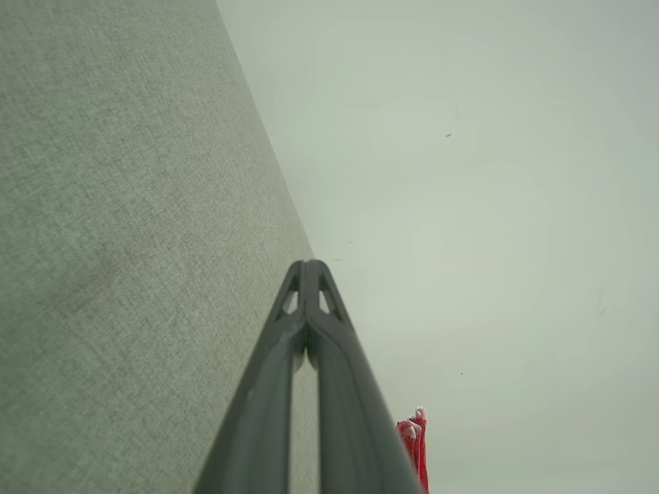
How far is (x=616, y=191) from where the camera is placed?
0.38 meters

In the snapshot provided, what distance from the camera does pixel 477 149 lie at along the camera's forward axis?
39.4 centimetres

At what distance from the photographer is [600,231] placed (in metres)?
0.39

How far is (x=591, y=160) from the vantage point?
0.37m

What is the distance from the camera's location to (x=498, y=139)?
383 mm

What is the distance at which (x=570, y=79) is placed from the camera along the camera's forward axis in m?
0.35

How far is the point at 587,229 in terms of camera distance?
39.1 cm
